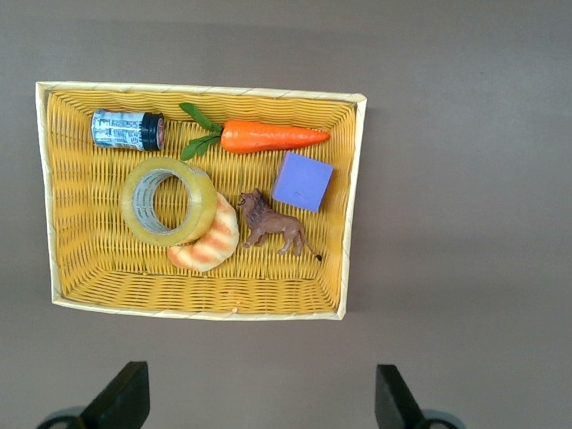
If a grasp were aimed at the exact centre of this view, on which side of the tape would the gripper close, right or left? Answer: right
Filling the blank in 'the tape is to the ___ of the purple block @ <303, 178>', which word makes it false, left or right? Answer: right
